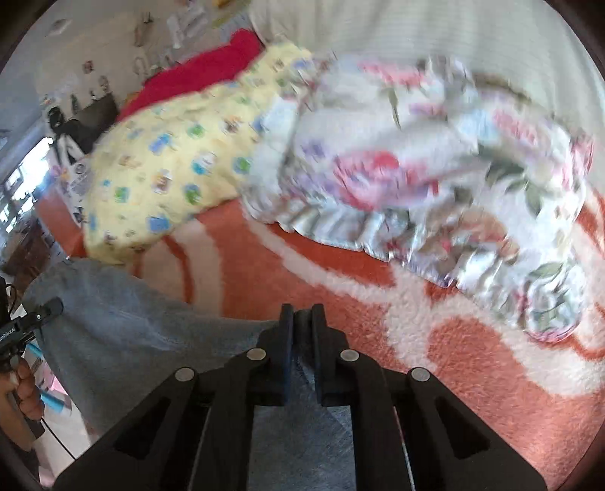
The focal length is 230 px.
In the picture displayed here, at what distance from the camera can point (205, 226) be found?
0.298 m

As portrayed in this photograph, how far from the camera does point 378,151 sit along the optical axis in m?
0.208

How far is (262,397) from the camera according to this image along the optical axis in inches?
2.72

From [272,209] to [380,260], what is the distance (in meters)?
0.151

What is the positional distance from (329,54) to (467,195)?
1.066 feet

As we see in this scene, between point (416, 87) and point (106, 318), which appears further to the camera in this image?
point (416, 87)

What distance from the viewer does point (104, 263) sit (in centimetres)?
26.7

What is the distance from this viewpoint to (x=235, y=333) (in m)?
0.150

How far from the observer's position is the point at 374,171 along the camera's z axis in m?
0.214

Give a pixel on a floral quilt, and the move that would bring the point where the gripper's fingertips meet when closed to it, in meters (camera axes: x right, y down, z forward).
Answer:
(435,166), offset (0.123, -0.112, 0.050)

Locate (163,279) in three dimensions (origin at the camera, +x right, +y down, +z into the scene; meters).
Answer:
(-0.187, 0.042, 0.276)

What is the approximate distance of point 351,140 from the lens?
221 millimetres

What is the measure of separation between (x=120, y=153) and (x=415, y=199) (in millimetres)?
412

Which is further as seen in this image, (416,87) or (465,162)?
(416,87)

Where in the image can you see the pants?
(125, 329)

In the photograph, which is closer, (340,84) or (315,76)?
(340,84)

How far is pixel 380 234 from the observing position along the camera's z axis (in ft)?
0.720

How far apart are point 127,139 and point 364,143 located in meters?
0.366

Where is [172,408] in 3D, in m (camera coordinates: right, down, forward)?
(-0.038, 0.047, 0.049)
